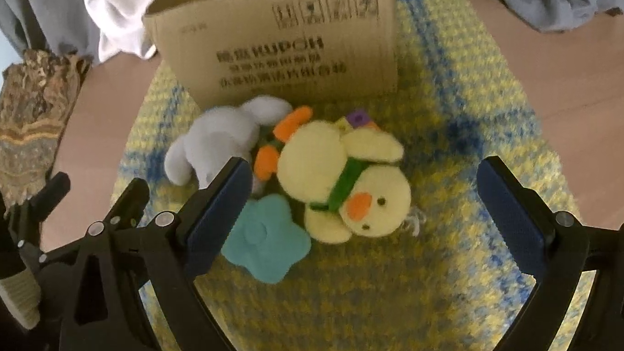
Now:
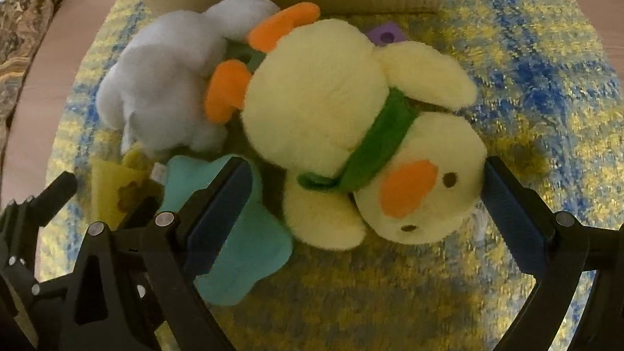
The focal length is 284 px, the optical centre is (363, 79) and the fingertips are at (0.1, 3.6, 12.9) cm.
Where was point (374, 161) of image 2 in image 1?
[342, 194]
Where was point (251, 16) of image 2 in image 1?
[274, 112]
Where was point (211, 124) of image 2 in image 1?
[259, 179]
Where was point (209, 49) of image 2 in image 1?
[250, 132]
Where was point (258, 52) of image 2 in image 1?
[280, 141]
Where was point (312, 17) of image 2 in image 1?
[308, 118]
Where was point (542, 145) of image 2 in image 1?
[461, 175]
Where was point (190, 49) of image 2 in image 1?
[239, 134]
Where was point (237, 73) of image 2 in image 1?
[271, 153]
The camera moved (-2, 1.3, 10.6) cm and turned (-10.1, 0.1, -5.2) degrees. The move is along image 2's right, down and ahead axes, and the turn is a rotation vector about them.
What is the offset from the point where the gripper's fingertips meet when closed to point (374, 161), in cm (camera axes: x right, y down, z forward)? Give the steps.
Same point in image 1: (342, 194)
Lens distortion: too large to triangulate
Depth by eye ≈ 9.4 cm
Right of the camera = (x − centre x) × depth ÷ focal length = (374 − 363) × 9.4 ÷ 284 = 0.4 cm
Down from the camera = (y − centre y) × depth ÷ focal length = (161 − 79) × 9.4 ÷ 284 = 2.7 cm
Offset = (right, down, depth) − fingertips = (0.4, 2.7, 9.4) − (0.1, 3.6, 12.9) = (0.3, -0.9, -3.5) cm
Would the fingertips close on that exact spot? maybe
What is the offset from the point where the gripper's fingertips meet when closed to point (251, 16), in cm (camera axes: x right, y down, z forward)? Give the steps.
Same point in image 1: (274, 112)
Lens distortion: too large to triangulate
Depth by eye ≈ 15.0 cm
Right of the camera ≈ -6.4 cm
Down from the camera ≈ -3.6 cm
Offset = (right, down, depth) − fingertips = (-6.4, -3.6, 15.0) − (0.1, 3.6, 12.9) = (-6.5, -7.2, 2.1) cm
Would the fingertips close on that exact spot? no
